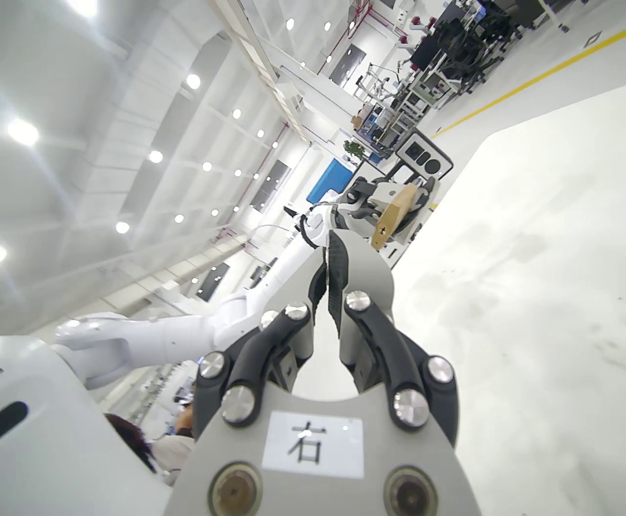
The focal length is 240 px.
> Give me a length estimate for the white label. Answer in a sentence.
In real life, the white label is about 22mm long.
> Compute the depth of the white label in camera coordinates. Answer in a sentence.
Seen from the camera, the white label lies at a depth of 50mm.
